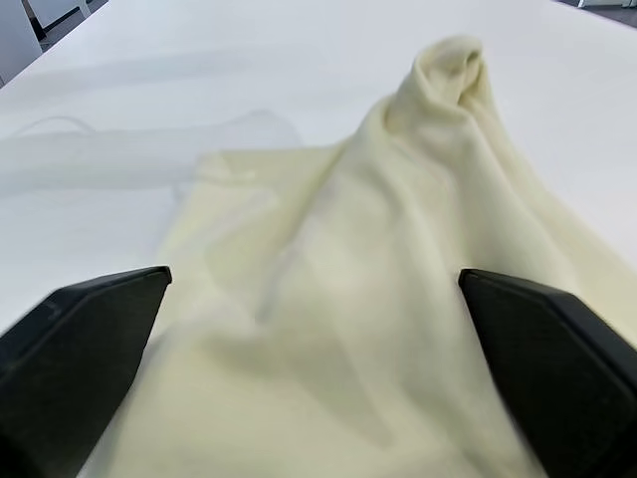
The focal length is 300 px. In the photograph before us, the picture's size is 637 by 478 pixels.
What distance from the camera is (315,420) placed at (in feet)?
0.251

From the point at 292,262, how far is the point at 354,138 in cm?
7.1

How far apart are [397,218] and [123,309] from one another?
0.290ft

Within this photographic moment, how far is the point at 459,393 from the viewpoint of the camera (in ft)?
0.251

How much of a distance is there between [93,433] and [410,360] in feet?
0.252

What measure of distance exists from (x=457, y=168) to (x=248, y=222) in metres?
0.090

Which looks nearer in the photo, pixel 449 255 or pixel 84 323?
pixel 84 323

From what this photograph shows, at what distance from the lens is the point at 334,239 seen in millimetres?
103

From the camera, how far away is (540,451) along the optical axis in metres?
0.063

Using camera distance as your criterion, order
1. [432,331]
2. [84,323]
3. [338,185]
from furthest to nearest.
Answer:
[338,185] > [432,331] > [84,323]

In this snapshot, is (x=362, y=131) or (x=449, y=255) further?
(x=362, y=131)

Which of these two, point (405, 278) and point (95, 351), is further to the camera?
point (405, 278)

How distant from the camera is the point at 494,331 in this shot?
0.078m

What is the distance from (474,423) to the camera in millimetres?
73

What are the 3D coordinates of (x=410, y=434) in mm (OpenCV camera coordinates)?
(23, 44, 75)

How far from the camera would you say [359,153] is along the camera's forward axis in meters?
0.129

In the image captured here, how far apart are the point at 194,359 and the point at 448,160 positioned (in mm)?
123

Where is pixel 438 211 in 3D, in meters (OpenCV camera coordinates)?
(0.046, -0.017, 0.116)

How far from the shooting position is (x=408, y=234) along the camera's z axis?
10.4 centimetres

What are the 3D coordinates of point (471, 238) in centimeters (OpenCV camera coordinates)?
(5.5, -0.6, 10.8)

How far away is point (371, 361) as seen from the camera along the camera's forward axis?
8.3 cm

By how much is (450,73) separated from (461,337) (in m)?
0.133

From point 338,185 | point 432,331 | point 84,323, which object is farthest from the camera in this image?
point 338,185
